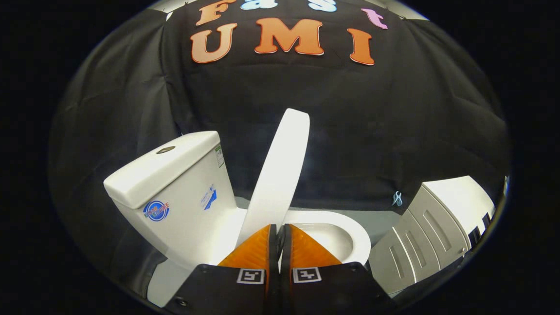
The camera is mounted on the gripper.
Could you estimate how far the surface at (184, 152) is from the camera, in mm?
About 299 millimeters
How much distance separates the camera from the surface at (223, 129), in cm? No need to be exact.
About 106 centimeters
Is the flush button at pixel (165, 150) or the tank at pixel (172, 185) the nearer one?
The tank
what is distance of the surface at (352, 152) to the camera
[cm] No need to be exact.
About 101 centimeters
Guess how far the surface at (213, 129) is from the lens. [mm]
About 1067 millimeters
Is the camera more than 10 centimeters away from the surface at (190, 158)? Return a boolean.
True
